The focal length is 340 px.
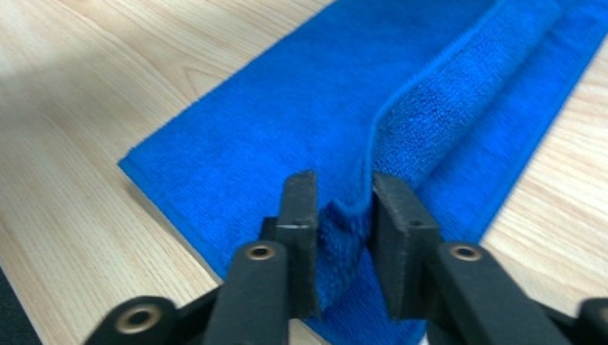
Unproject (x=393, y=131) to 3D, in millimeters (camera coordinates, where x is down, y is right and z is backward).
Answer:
(-16, 35, -130)

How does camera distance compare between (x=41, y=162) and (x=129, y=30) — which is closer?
(x=41, y=162)

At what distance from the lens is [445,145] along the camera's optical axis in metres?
0.138

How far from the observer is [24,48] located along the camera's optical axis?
24.0 centimetres

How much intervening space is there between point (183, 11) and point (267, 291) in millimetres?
250

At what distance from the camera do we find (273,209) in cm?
13.3

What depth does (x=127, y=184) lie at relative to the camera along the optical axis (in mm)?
167

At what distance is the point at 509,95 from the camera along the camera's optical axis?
17.0 centimetres

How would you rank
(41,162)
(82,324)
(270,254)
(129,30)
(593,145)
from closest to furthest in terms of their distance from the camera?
(270,254)
(82,324)
(593,145)
(41,162)
(129,30)

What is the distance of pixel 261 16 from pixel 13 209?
18.2cm

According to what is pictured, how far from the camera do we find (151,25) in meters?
0.242

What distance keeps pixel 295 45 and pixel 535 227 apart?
15.5 centimetres

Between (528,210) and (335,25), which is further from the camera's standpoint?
(335,25)

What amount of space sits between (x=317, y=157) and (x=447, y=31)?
0.404 ft

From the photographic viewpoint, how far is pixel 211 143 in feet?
0.537

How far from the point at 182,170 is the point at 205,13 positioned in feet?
0.473

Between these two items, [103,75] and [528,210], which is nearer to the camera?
[528,210]

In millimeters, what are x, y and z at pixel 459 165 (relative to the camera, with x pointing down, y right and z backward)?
(-3, 67, -142)

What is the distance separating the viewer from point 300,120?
167mm

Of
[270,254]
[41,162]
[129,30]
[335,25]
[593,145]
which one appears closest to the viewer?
[270,254]

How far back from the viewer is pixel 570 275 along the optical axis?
122 mm

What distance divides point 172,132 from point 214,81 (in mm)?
48

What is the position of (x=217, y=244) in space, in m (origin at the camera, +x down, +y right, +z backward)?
(0.027, -0.032, -0.127)
